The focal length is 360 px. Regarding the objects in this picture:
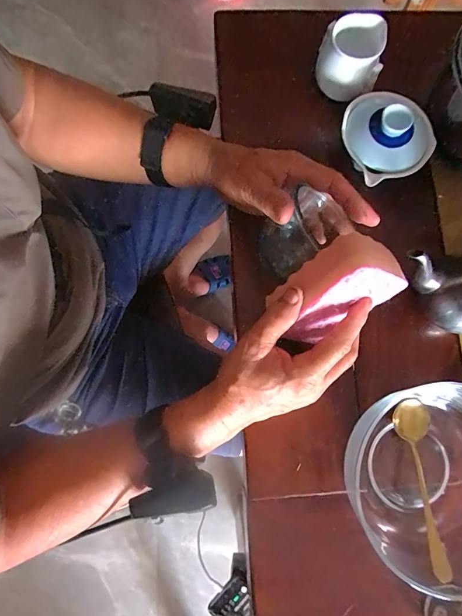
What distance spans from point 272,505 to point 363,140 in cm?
39.8

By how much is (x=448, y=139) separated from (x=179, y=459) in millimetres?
457

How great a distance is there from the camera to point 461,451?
0.370m

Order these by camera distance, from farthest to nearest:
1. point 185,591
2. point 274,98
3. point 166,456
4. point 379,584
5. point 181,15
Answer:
1. point 181,15
2. point 185,591
3. point 274,98
4. point 379,584
5. point 166,456

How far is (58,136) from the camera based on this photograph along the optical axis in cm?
39.7

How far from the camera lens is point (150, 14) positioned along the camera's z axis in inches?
47.59

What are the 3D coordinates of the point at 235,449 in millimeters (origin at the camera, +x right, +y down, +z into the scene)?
(8, 238, 586)

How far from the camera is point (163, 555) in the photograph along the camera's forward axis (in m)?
0.946

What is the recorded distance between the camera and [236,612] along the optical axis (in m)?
0.565

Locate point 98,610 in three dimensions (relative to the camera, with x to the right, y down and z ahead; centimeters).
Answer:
(-34.6, 79.3, 90.9)

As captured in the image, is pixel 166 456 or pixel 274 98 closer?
pixel 166 456

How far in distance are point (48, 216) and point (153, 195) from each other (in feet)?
0.661

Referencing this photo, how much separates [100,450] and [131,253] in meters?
0.351

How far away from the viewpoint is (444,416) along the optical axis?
37.1 cm

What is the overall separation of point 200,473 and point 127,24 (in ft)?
4.748

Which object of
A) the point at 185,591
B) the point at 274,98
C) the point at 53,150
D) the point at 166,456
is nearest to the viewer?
the point at 166,456

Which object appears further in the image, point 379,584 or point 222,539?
point 222,539

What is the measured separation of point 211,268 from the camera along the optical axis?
1090 mm

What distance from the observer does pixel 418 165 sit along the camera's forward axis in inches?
15.41

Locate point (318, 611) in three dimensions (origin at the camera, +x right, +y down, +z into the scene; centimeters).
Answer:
(8.8, 30.4, 34.2)

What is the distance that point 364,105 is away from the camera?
15.98 inches

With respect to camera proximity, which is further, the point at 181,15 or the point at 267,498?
the point at 181,15

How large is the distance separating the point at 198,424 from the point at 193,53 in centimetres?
148.1
